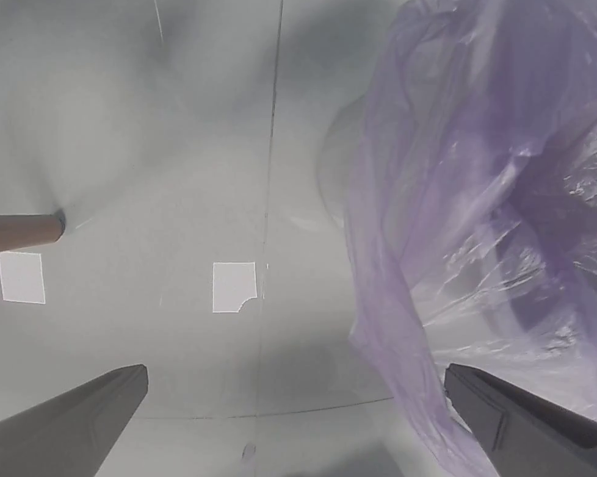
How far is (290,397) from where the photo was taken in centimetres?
36.8

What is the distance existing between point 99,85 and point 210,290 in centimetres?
23.7

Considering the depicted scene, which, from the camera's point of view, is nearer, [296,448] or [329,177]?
[329,177]

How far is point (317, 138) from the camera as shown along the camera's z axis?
324 mm

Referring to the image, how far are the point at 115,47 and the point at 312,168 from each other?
0.24 meters

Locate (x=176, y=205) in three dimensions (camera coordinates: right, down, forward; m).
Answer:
(-0.120, -0.031, 0.298)

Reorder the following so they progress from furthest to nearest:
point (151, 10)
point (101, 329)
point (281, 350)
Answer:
1. point (281, 350)
2. point (101, 329)
3. point (151, 10)

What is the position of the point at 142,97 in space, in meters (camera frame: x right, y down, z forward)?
(-0.152, -0.136, 0.270)

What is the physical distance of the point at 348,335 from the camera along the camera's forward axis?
37.4 cm

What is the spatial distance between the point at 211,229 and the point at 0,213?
227 mm

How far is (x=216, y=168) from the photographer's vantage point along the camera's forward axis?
0.993 feet

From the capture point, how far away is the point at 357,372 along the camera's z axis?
0.39 metres

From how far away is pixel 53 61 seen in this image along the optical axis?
0.24 metres

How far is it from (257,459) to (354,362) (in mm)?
187

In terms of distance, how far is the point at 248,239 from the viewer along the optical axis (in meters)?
0.32

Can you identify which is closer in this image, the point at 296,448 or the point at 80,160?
the point at 80,160

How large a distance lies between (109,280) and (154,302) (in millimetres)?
51

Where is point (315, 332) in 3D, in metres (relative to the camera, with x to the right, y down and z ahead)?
(0.020, 0.109, 0.361)

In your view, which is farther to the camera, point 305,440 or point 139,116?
point 305,440

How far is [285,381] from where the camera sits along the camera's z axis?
0.36 m

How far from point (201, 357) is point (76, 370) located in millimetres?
144

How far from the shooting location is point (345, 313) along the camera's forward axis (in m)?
0.37

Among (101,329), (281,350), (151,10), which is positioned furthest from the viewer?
(281,350)
